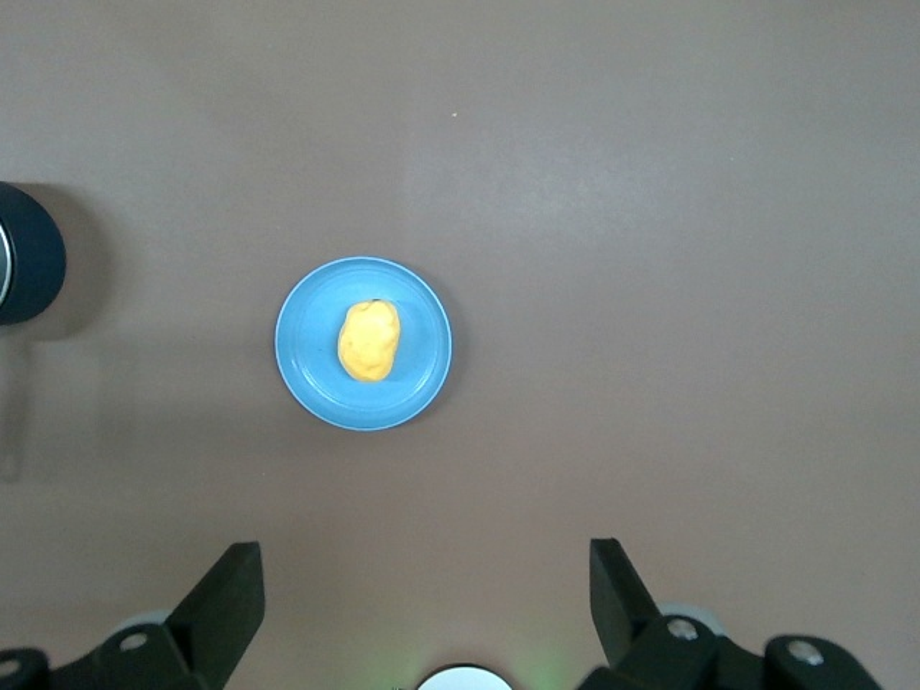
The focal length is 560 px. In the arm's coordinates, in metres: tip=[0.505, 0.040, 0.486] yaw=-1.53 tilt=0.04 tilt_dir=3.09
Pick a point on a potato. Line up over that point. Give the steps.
Potato: pixel (370, 341)
Where the gripper would land: (451, 336)
Error right in the image ~ -0.086 m
Error up in the image ~ 0.000 m
Image right, in the arm's axes = (cos(yaw), sin(yaw)) = (cos(-1.53), sin(-1.53)) = (0.041, -0.999)
Image up, in the arm's axes = (-sin(yaw), cos(yaw)) = (0.999, 0.041)
Move = error right * image right + error up * image up = -0.086 * (0.041, -0.999) + 0.000 * (0.999, 0.041) = (-0.004, 0.086) m
Goal = tip + move = (0.505, 0.040) + (-0.004, 0.086) = (0.501, 0.126) m
Length of the move = sqrt((-0.004)**2 + 0.086**2) = 0.086 m
Lined up before the move (within 0.02 m)? 0.086 >= 0.02, so no
